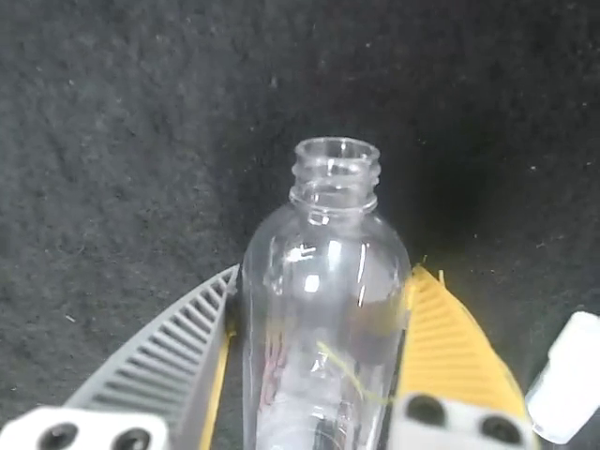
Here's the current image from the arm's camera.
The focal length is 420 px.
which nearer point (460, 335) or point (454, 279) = Point (460, 335)
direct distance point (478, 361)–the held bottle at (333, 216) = 1.8 in
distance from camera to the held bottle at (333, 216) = 4.2 in
